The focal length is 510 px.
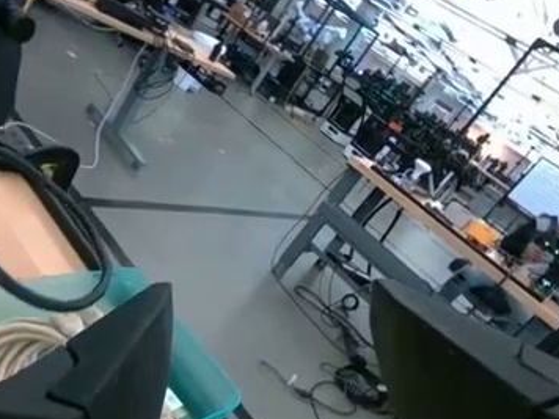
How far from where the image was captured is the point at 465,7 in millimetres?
4943

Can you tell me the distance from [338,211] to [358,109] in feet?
8.24

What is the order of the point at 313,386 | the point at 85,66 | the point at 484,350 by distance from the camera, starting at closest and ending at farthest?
the point at 484,350 < the point at 313,386 < the point at 85,66

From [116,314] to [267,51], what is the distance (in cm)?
567.7

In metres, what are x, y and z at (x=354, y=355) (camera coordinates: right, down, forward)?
(0.402, 0.807, 2.861)

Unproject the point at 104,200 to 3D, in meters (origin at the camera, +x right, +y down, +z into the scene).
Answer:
(-0.927, -0.050, 2.599)

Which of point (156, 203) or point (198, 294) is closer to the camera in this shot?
point (198, 294)

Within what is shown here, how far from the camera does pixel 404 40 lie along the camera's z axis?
519.8cm

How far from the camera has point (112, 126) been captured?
311.2cm

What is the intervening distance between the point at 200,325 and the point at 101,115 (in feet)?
6.27

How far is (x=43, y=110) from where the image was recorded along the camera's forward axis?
9.870 feet

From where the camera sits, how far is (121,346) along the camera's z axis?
7.1 centimetres

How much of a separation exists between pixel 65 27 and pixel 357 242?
12.319 ft

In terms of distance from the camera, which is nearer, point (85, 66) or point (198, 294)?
point (198, 294)

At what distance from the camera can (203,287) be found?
2.50 metres

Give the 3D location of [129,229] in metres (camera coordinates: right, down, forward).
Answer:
(-0.763, 0.104, 2.509)

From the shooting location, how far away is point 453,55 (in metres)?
5.01

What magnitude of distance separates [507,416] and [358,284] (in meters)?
3.11

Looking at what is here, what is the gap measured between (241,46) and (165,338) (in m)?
5.70

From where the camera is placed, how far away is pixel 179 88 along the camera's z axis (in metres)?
5.19

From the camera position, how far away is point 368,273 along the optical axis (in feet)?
10.71

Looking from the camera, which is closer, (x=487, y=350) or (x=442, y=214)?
(x=487, y=350)

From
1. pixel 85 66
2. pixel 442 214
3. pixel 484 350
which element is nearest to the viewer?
pixel 484 350
